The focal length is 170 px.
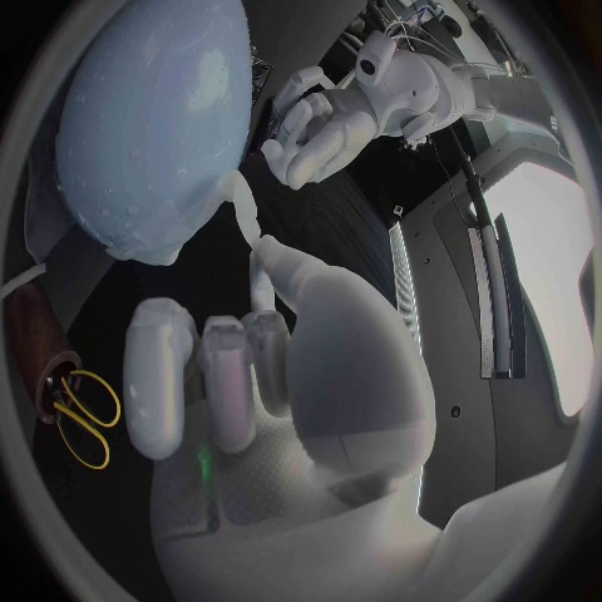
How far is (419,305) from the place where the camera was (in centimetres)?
156.5

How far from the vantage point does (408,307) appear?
1.66 metres

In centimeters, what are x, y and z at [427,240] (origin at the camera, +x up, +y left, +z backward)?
(65.8, -178.7, -183.1)

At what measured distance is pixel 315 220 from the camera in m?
1.20

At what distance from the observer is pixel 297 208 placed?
1106mm

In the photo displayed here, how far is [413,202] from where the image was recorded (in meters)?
2.26

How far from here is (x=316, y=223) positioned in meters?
1.20

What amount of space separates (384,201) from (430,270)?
132.7 centimetres

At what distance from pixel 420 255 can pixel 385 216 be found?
985mm

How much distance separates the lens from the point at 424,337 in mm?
1347

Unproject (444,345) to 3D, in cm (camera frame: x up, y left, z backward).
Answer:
(-32.2, -132.1, -113.1)

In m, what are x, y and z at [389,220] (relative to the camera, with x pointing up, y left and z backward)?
(1.126, -1.635, -2.556)

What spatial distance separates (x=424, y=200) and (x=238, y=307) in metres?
3.13

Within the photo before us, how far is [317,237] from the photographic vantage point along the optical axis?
1.15m

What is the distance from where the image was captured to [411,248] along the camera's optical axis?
80.14 inches
